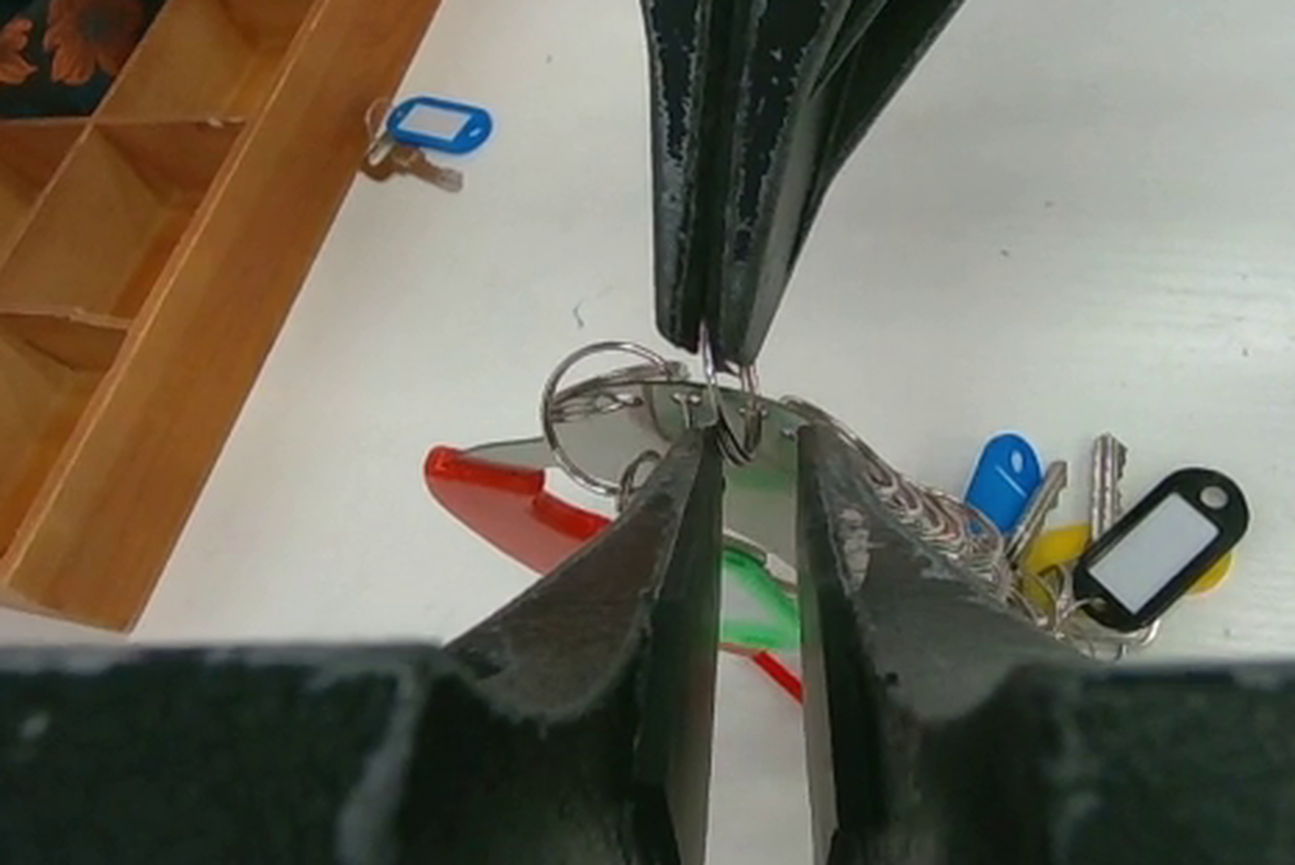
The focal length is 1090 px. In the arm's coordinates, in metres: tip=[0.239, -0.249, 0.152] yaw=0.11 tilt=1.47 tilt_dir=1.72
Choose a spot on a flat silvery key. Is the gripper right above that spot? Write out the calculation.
Flat silvery key: at (679, 404)
Where the gripper would land: (755, 446)
Gap right in the picture ≈ -0.008 m
Gap up in the picture ≈ 0.004 m
Picture right, in the arm's axes = (cos(yaw), sin(yaw)) = (cos(0.11), sin(0.11)) = (0.994, 0.110)
Picture up, in the arm's axes = (-sin(yaw), cos(yaw)) = (-0.110, 0.994)
Move = gap right × picture right + gap up × picture up = -0.008 × (0.994, 0.110) + 0.004 × (-0.110, 0.994) = (-0.008, 0.003) m
New position = tip + move = (0.239, -0.249) + (-0.008, 0.003) = (0.231, -0.246) m
Length of the move = √((-0.008)² + 0.003²) = 0.009 m
Lined up (within 0.02 m)? 0.009 < 0.02, so yes
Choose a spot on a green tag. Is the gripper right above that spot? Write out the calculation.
Green tag: at (757, 602)
Where the gripper would land: (755, 446)
Gap right in the picture ≈ -0.015 m
Gap up in the picture ≈ -0.007 m
Picture right, in the arm's axes = (cos(yaw), sin(yaw)) = (cos(0.11), sin(0.11)) = (0.994, 0.110)
Picture up, in the arm's axes = (-sin(yaw), cos(yaw)) = (-0.110, 0.994)
Move = gap right × picture right + gap up × picture up = -0.015 × (0.994, 0.110) + (-0.007) × (-0.110, 0.994) = (-0.014, -0.009) m
New position = tip + move = (0.239, -0.249) + (-0.014, -0.009) = (0.225, -0.258) m
Length of the move = √((-0.014)² + (-0.009)²) = 0.017 m
Lined up (within 0.02 m)? 0.017 < 0.02, so yes
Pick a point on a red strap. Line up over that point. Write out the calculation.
Red strap: at (501, 499)
Where the gripper would land: (755, 446)
Gap right in the picture ≈ -0.053 m
Gap up in the picture ≈ 0.007 m, ignoring height (the point only appears below the landing spot because of the viewpoint)
Picture right, in the arm's axes = (cos(yaw), sin(yaw)) = (cos(0.11), sin(0.11)) = (0.994, 0.110)
Picture up, in the arm's axes = (-sin(yaw), cos(yaw)) = (-0.110, 0.994)
Move = gap right × picture right + gap up × picture up = -0.053 × (0.994, 0.110) + 0.007 × (-0.110, 0.994) = (-0.053, 0.001) m
New position = tip + move = (0.239, -0.249) + (-0.053, 0.001) = (0.186, -0.248) m
Length of the move = √((-0.053)² + 0.001²) = 0.053 m
Already lined up (within 0.02 m)? 0.053 ≥ 0.02, so no
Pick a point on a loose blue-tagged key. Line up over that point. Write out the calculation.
Loose blue-tagged key: at (432, 129)
Where the gripper would land: (755, 446)
Gap right in the picture ≈ -0.179 m
Gap up in the picture ≈ 0.224 m
Picture right, in the arm's axes = (cos(yaw), sin(yaw)) = (cos(0.11), sin(0.11)) = (0.994, 0.110)
Picture up, in the arm's axes = (-sin(yaw), cos(yaw)) = (-0.110, 0.994)
Move = gap right × picture right + gap up × picture up = -0.179 × (0.994, 0.110) + 0.224 × (-0.110, 0.994) = (-0.203, 0.203) m
New position = tip + move = (0.239, -0.249) + (-0.203, 0.203) = (0.036, -0.046) m
Length of the move = √((-0.203)² + 0.203²) = 0.287 m
Already lined up (within 0.02 m)? 0.287 ≥ 0.02, so no
